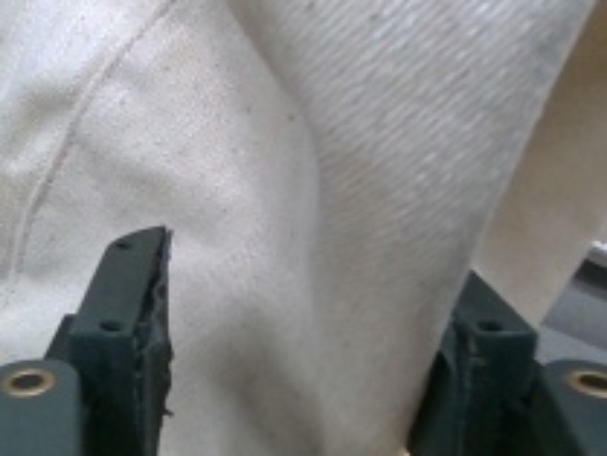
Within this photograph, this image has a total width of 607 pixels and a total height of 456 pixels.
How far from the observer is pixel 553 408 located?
71 mm

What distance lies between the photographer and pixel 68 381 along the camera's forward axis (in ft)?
0.222

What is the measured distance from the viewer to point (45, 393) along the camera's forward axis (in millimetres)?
66

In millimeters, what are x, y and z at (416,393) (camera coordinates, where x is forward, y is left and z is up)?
(89, -15, -23)

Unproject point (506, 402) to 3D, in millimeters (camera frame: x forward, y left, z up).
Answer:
(79, -24, -21)

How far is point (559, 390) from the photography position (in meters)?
0.072

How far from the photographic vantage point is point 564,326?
1643mm

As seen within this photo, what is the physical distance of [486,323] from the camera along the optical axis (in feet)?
0.263

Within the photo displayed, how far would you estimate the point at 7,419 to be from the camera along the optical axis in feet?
0.200

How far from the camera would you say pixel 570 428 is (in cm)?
6.7

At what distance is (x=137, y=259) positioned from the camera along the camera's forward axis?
0.299 feet
